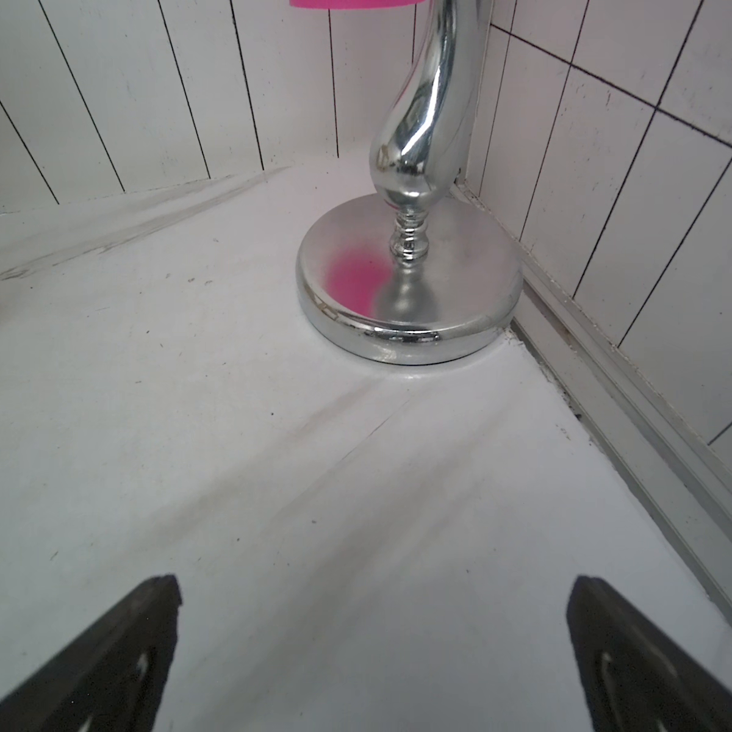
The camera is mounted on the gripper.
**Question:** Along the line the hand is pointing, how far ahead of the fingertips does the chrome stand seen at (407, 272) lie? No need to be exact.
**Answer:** 8 in

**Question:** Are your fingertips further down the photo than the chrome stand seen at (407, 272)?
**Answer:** Yes

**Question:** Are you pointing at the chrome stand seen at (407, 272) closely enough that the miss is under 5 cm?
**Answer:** Yes

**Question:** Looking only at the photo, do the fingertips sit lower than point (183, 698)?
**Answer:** No

